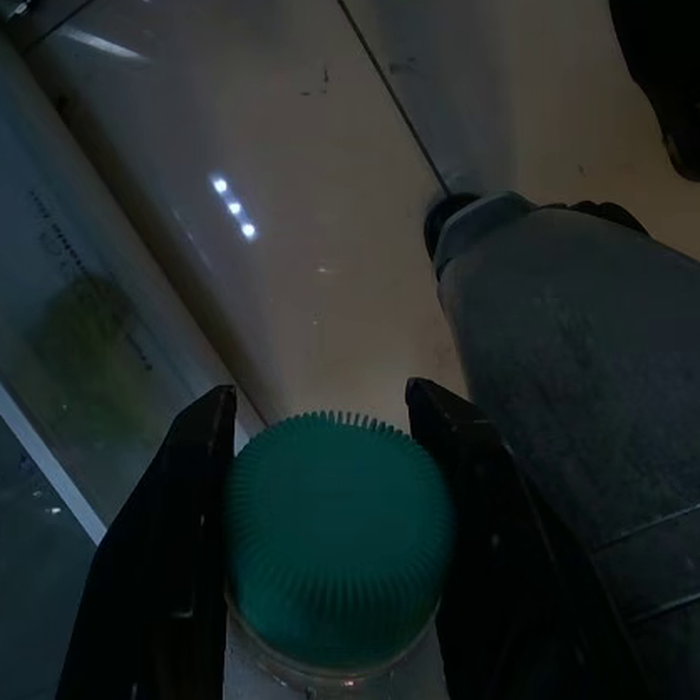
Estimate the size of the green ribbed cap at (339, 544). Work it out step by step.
Physical size ≈ 3.1 cm
Endpoints: (339, 414), (339, 670)
Size in pixels = 670 - 414 = 256 px
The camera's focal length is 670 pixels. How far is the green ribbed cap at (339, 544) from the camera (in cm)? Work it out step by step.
Depth = focal length × physical size / size in pixels = 670 × 3.1 / 256 = 8.1 cm
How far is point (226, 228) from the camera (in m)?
0.645
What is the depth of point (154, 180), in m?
0.639
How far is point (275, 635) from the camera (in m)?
0.075
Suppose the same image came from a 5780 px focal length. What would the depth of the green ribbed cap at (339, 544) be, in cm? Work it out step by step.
Depth = focal length × physical size / size in pixels = 5780 × 3.1 / 256 = 70.0 cm
